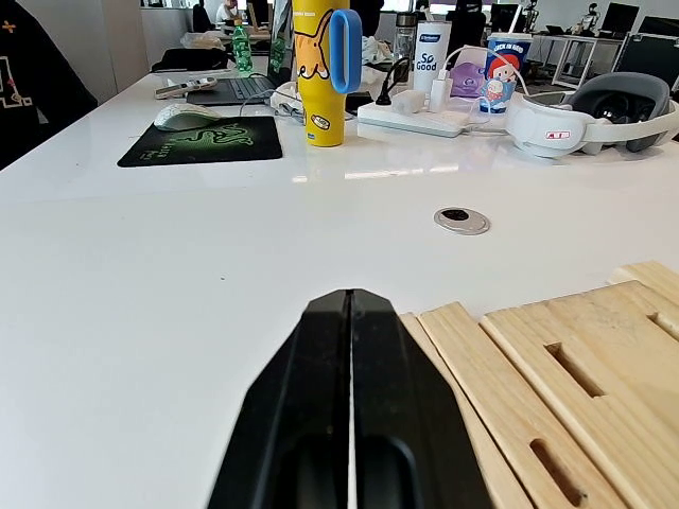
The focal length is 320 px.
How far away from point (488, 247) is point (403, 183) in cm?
16.9

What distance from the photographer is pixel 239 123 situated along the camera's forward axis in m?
0.668

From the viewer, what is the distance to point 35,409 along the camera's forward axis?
0.585 feet

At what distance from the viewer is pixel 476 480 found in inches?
1.89

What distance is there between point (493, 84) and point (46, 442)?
3.033 ft

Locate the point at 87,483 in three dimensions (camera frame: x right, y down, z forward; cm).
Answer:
(-12.2, 9.7, 15.0)

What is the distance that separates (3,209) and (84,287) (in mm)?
227

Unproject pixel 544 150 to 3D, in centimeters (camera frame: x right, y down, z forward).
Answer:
(31.7, -20.5, 51.7)

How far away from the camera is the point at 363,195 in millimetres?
408

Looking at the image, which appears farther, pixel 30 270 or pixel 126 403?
pixel 30 270

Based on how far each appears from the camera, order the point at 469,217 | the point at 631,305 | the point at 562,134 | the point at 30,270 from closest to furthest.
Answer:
1. the point at 631,305
2. the point at 30,270
3. the point at 469,217
4. the point at 562,134

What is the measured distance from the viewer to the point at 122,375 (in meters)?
0.197

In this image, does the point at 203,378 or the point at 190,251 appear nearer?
the point at 203,378

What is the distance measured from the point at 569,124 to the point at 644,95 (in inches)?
7.87

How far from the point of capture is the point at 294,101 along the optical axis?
2.314 feet

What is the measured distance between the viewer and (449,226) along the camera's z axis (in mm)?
339

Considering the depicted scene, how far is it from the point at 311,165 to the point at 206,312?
32.1 cm

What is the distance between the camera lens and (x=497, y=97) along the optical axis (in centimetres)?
74.9

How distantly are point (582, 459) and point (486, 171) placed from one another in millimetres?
429

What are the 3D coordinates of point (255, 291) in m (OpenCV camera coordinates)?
(-0.074, 0.011, 0.260)

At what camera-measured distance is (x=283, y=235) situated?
1.072 ft

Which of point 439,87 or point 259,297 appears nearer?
point 259,297

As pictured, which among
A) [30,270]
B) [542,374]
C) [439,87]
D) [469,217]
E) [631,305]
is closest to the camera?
[542,374]
